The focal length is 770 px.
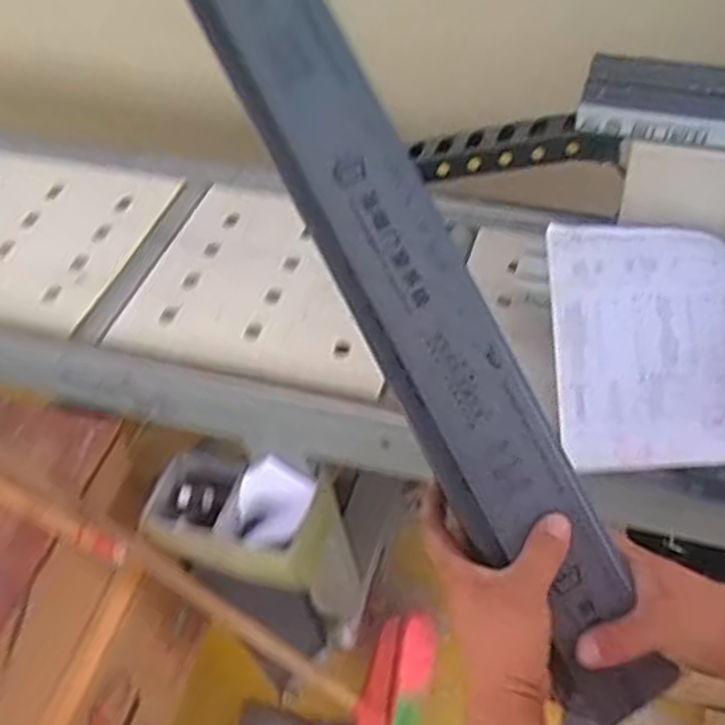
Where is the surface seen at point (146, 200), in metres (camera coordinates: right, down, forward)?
(-0.304, -0.234, 1.134)

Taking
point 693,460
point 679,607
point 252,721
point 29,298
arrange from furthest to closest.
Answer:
point 252,721 > point 29,298 > point 693,460 > point 679,607

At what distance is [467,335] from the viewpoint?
514mm

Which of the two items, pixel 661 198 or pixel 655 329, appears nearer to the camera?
pixel 655 329

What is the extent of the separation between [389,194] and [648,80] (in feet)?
1.622

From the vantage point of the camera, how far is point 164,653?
4.264ft

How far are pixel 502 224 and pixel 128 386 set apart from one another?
0.526 m

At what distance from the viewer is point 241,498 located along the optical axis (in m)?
1.000

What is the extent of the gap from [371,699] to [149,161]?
0.930 meters

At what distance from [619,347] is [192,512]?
60.2cm

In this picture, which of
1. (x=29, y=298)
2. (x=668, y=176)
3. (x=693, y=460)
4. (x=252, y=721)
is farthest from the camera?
(x=252, y=721)

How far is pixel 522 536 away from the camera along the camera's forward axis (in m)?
0.511

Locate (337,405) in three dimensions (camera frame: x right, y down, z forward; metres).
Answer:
(-0.026, 0.047, 0.886)

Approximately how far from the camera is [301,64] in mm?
498

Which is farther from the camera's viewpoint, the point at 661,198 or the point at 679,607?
the point at 661,198

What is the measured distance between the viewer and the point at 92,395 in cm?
100.4

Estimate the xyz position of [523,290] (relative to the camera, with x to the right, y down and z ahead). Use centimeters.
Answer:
(18.5, -8.3, 86.9)

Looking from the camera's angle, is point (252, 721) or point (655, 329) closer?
point (655, 329)

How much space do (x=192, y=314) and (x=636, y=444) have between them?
0.562 metres

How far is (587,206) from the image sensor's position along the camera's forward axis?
99.3cm

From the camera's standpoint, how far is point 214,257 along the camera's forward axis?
1053 millimetres

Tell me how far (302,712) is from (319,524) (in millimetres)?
633

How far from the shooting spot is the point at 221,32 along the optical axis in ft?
1.675
